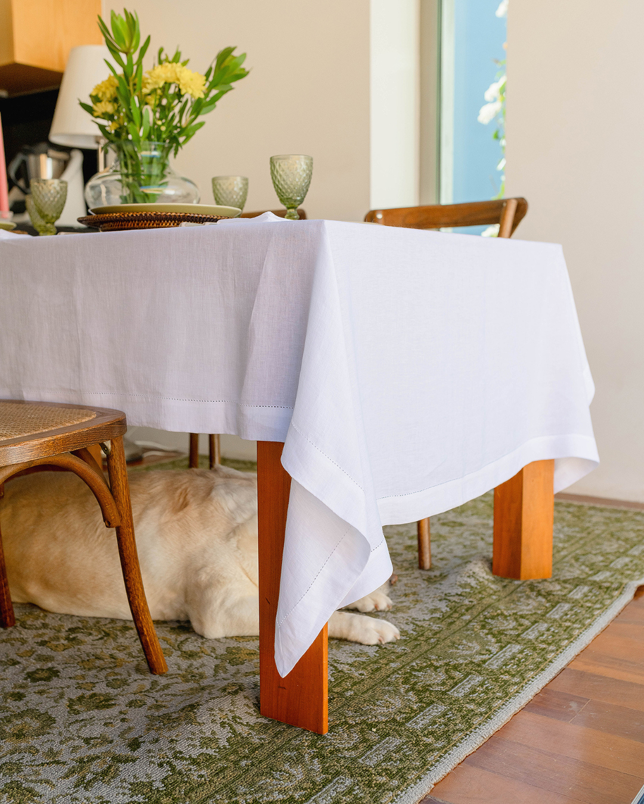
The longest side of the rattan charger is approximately 1 ft.
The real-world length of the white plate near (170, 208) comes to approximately 1 ft.
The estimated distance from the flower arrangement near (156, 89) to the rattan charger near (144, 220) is 1 ft.
